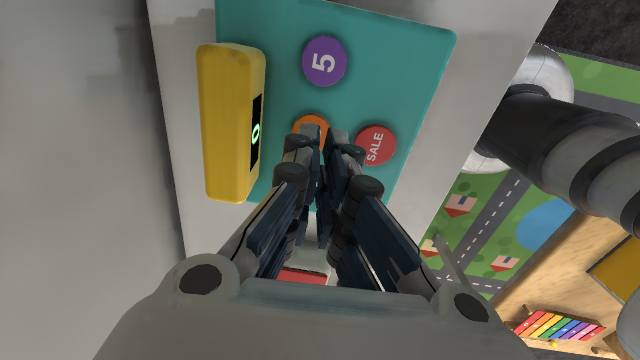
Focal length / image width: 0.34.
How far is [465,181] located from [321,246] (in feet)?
4.12

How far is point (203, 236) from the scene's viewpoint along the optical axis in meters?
0.41

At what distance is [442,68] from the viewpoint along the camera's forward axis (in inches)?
7.47

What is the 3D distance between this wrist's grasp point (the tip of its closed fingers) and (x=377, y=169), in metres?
0.11

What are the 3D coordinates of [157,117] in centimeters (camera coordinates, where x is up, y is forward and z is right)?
(8.7, 32.6, -22.6)

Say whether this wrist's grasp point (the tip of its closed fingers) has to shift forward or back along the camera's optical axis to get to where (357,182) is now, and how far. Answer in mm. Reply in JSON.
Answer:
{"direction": "back", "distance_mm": 52}

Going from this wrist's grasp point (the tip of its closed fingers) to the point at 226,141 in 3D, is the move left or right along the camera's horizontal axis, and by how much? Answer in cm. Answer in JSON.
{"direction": "left", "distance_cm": 6.6}

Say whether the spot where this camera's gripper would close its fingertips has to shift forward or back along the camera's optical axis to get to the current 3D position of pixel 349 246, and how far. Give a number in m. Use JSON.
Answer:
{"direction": "back", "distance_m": 0.044}

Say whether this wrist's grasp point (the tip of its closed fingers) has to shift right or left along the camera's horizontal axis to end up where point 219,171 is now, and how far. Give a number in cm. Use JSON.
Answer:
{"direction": "left", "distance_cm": 7.7}

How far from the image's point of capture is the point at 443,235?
134.1 centimetres

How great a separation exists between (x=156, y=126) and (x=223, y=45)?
0.24 m

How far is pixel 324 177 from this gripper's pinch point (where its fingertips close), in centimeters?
0.7

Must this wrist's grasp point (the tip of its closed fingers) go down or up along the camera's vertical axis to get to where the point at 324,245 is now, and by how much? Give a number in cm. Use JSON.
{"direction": "down", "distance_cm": 4.0}

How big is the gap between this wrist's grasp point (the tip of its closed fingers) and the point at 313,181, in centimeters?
4.7

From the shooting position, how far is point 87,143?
0.23 meters

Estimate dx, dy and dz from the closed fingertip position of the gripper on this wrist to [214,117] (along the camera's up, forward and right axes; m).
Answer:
(0.037, 0.012, -0.071)

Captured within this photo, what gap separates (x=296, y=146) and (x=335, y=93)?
0.10 metres

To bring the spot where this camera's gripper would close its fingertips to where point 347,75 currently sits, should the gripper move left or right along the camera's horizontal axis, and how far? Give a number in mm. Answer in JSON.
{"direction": "right", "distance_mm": 25}

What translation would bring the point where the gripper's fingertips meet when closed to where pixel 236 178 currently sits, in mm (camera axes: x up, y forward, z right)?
(-5, 37, -64)

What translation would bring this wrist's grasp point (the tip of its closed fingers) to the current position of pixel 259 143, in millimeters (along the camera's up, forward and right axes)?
(28, 66, -54)
